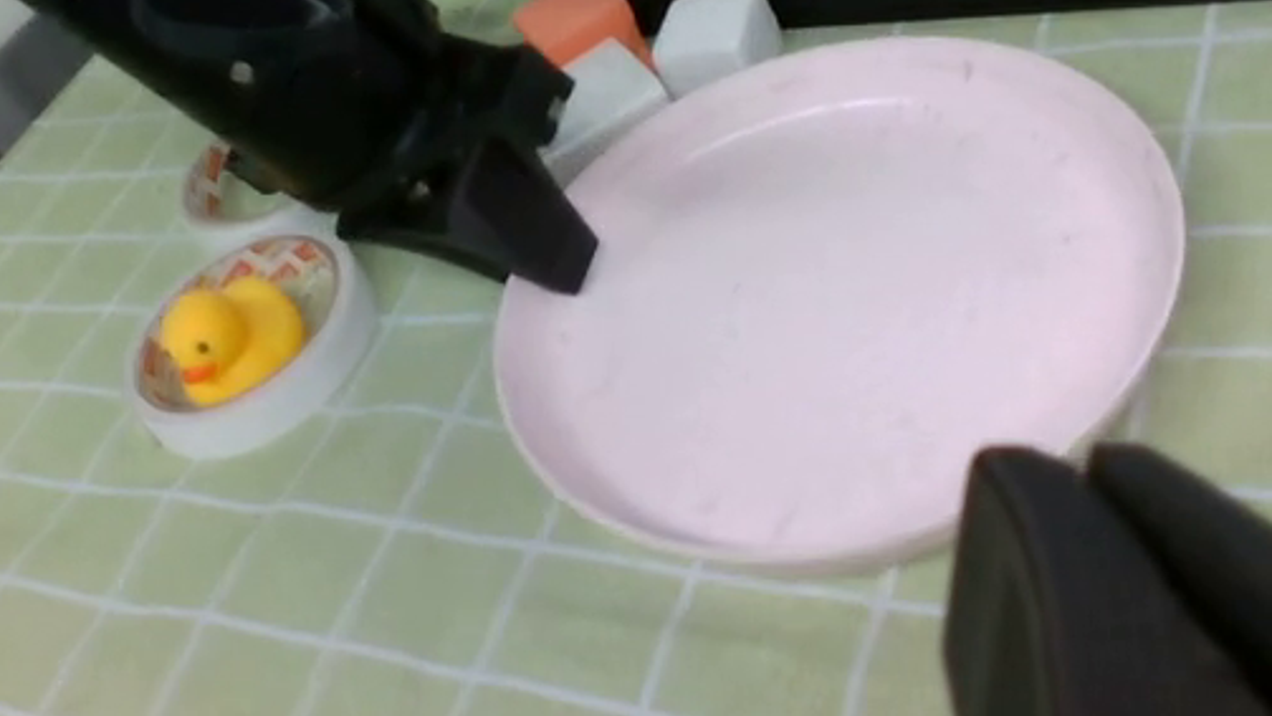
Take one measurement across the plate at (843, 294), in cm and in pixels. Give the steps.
Physical size ≈ 19.4 cm
Edge pixels: (553, 490), (1127, 106)
Size in pixels = √((1127 − 553)² + (490 − 106)²) = 691 px
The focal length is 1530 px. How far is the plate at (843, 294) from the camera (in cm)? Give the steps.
Distance = focal length × physical size ÷ size in pixels = 1530 × 19.4 ÷ 691 = 43.0 cm
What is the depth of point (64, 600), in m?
0.487
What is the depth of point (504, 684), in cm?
39.4
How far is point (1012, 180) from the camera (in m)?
0.440
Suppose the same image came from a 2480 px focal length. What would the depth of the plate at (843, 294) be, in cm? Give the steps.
Distance = focal length × physical size ÷ size in pixels = 2480 × 19.4 ÷ 691 = 69.6 cm
